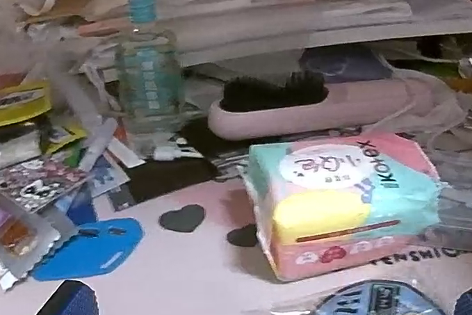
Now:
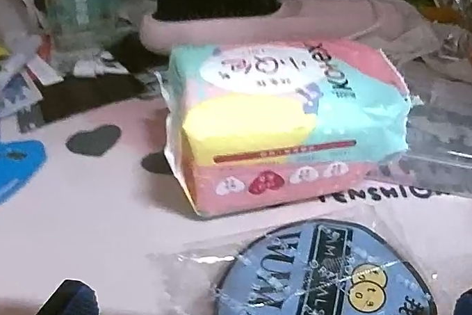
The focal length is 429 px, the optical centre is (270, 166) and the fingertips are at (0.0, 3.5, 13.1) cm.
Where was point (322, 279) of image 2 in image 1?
out of view
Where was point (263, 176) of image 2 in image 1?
[331, 250]
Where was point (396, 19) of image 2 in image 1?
[427, 96]
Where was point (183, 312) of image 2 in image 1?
out of view
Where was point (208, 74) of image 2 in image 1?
[286, 173]
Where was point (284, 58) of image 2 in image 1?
[343, 156]
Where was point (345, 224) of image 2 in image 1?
[393, 283]
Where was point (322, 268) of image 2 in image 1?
out of view
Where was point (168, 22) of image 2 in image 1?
[234, 112]
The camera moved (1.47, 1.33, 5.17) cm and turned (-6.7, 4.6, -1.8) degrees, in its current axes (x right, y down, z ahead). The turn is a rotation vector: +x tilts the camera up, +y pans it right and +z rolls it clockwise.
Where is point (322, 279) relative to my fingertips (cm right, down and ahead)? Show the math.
Match in image 1: out of view, so can't triangulate
Depth by eye ≈ 13.3 cm
Right of the camera = (x - centre x) * depth / focal length = (322 - 270) * 13.3 / 429 = 1.6 cm
Down from the camera = (y - centre y) * depth / focal length = (279 - 166) * 13.3 / 429 = 3.5 cm
Offset = (right, down, depth) - fingertips = (1.6, 3.5, 13.3) - (0.0, 3.5, 13.1) = (1.6, 0.0, 0.2) cm
Is that point where the fingertips would close? yes
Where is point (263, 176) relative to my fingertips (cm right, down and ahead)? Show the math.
Match in image 1: (331, 250)
Lens distortion: small
Corrected for the turn = (331, 250) rotated by (6.7, -4.6, 1.8) degrees = (294, 200)
Parallax in x = 294 - 263 = 31 px
Pixels from centre = 294 - 270 = 24 px
Depth = (focal length * move right - pixels from centre * move ahead) / parallax = (429 * 1.47 - 24 * 5.17) / 31 = (630.63 - 124.08) / 31 = 506.55 / 31 = 16.3 cm
Right of the camera = (x - centre x) * depth / focal length = (263 - 270) * 16.3 / 429 = -0.3 cm
Down from the camera = (y - centre y) * depth / focal length = (176 - 166) * 16.3 / 429 = 0.4 cm
Offset = (right, down, depth) - fingertips = (-0.3, 0.4, 16.3) - (0.0, 3.5, 13.1) = (-0.3, -3.1, 3.2) cm
Is that point where the fingertips would close? no
